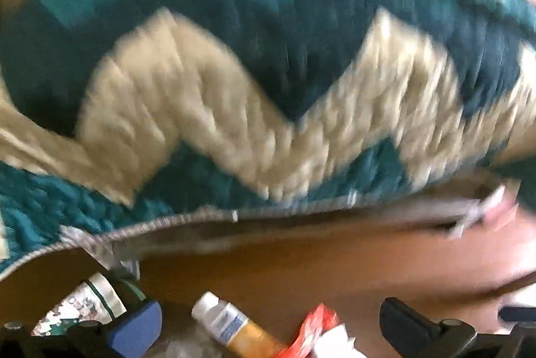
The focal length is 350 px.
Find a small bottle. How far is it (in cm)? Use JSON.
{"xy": [229, 327], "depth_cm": 43.6}
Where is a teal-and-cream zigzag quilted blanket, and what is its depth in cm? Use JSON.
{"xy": [273, 67], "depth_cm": 18.8}
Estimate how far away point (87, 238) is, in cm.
31.1
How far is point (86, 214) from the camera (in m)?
0.284
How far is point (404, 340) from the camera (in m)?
0.118
